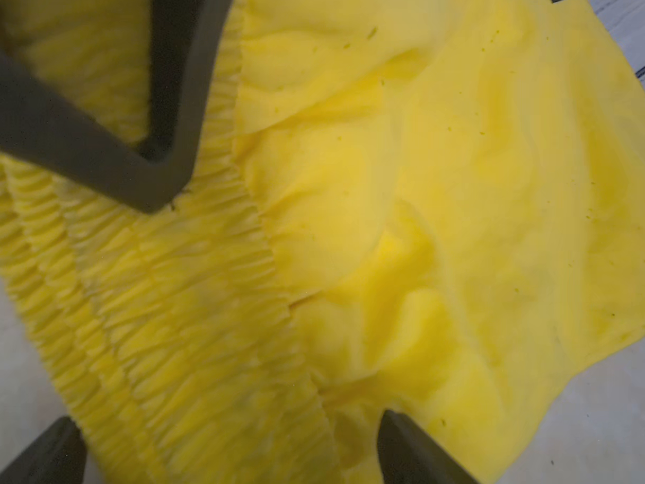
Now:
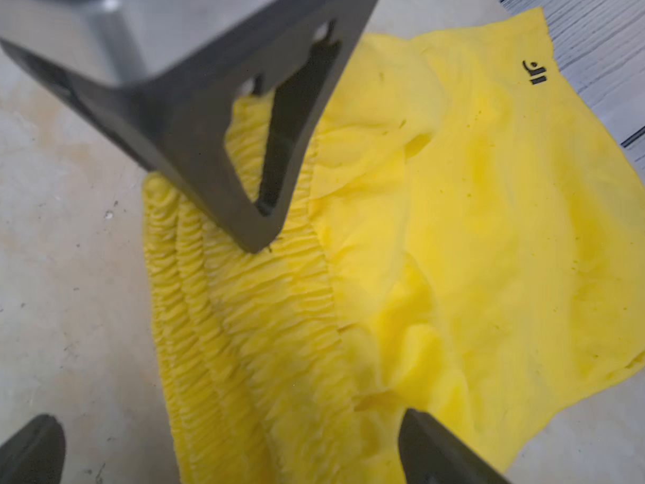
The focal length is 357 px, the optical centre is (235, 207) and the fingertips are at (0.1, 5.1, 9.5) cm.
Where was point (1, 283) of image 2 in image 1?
out of view
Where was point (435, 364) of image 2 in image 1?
[443, 335]
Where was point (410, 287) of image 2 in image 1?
[410, 244]
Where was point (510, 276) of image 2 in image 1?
[526, 228]
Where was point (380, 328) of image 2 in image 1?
[366, 297]
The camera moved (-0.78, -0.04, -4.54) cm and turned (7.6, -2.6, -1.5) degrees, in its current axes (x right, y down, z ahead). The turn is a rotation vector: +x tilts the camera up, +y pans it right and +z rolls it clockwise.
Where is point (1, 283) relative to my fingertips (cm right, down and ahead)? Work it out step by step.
Match in image 1: out of view, so can't triangulate
Depth ≈ 14.7 cm
Right of the camera ≈ -9.6 cm
Down from the camera ≈ 2.9 cm
From the fingertips = (right, down, depth) - fingertips = (-9.6, 2.9, 14.7) - (0.1, 5.1, 9.5) = (-9.7, -2.2, 5.2) cm
If I closed now, would that point be between the fingertips? no
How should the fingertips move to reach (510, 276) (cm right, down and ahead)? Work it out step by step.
Match in image 1: (526, 228)
Lens distortion: small
Corrected for the turn = (526, 228) rotated by (-7.6, 2.6, 1.5) degrees = (559, 286)
Parallax in x = 559 - 510 = 49 px
Pixels from centre = 559 - 235 = 324 px
Depth = (focal length * move right - pixels from centre * move ahead) / parallax = (357 * (-0.78) - 324 * (-4.54)) / 49 = (-278.46 - (-1470.96)) / 49 = 1192.5 / 49 = 24.3 cm
Right of the camera ≈ 18.8 cm
Down from the camera ≈ 4.4 cm
From the fingertips = (right, down, depth) - fingertips = (18.8, 4.4, 24.3) - (0.1, 5.1, 9.5) = (18.7, -0.7, 14.8) cm
If I closed now, would that point be between the fingertips? no
